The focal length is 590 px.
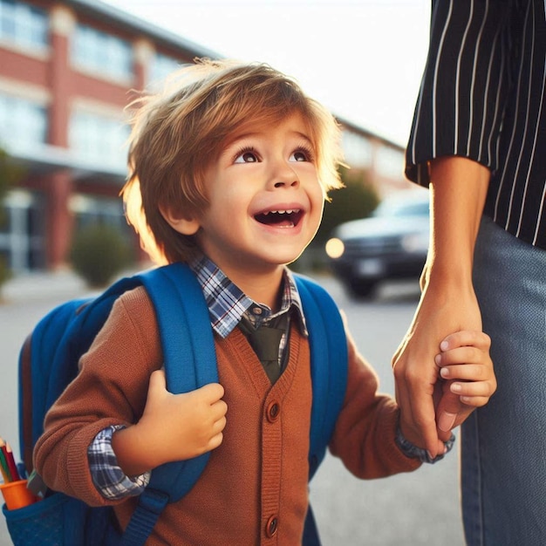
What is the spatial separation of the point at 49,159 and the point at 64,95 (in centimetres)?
295

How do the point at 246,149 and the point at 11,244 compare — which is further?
the point at 11,244

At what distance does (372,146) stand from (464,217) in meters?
40.6

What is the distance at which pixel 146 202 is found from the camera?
1.53 metres

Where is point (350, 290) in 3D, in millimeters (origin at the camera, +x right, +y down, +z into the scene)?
(1243, 274, 9484)

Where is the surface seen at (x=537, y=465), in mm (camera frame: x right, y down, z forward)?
(476, 346, 1060)

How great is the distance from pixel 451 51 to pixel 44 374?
3.74 feet

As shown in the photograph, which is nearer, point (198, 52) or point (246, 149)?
point (246, 149)

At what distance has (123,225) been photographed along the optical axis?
24.3 metres

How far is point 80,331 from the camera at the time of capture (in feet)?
4.43

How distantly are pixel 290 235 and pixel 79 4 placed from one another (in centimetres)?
2276

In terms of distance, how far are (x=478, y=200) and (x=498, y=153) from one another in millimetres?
127

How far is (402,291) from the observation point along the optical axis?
36.8 feet

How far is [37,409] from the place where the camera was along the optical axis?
138 centimetres

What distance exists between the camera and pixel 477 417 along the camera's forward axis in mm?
1265

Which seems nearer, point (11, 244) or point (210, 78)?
point (210, 78)

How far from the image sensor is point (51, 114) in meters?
20.7

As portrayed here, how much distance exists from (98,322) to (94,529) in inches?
18.2

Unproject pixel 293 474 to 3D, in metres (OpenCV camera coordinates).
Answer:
(0.05, 0.45, 1.32)

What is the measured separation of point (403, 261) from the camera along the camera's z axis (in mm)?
8641

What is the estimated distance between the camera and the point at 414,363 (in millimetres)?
1088

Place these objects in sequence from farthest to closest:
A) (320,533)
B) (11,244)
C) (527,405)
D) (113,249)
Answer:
(11,244), (113,249), (320,533), (527,405)

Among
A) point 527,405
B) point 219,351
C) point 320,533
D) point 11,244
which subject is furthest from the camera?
point 11,244
